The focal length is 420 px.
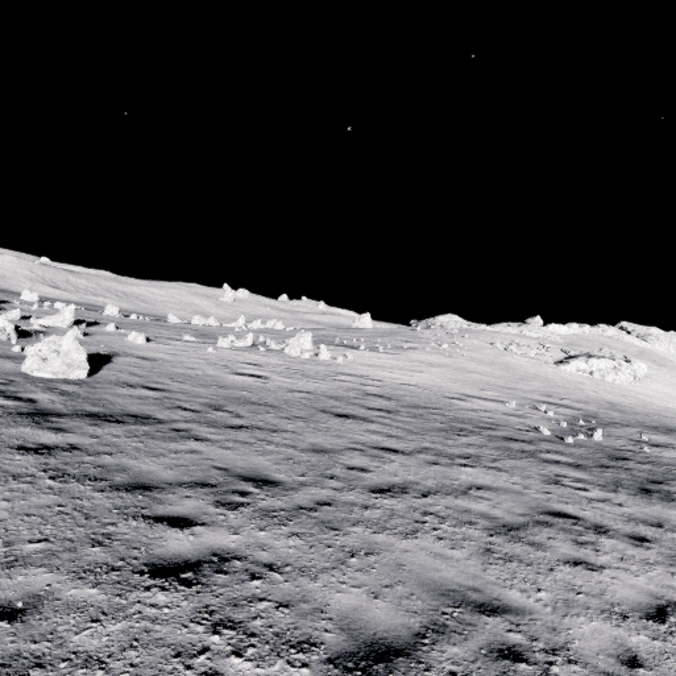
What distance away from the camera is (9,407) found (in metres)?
8.85

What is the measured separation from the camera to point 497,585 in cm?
524

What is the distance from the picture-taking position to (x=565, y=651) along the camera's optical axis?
13.9 ft

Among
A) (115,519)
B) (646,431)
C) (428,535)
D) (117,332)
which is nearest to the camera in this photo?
(115,519)

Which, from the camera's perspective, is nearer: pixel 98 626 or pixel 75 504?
pixel 98 626

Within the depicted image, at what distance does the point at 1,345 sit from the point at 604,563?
19.0 metres

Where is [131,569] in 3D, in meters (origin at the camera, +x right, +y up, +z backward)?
(-2.09, -2.36, -4.35)

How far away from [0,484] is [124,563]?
2546 millimetres

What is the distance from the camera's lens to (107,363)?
1574 centimetres

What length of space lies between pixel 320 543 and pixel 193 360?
15.6 metres

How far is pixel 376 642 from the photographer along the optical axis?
391cm

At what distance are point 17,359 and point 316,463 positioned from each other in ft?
37.1

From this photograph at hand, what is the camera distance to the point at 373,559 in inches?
211

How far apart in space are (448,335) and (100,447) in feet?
146

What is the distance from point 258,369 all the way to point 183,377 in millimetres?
4858

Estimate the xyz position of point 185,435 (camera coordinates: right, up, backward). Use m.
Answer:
(-3.22, -2.08, -9.02)

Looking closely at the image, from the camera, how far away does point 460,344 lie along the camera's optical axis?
43049 mm

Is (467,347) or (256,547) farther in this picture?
(467,347)

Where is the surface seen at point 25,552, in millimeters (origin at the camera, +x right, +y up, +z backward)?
(-3134, -2170, -4341)

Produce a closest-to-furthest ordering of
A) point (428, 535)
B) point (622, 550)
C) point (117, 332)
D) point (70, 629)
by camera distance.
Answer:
point (70, 629) → point (428, 535) → point (622, 550) → point (117, 332)

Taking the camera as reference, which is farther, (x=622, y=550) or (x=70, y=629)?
(x=622, y=550)

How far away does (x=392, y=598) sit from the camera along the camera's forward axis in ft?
15.1

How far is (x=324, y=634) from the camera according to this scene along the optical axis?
3897mm
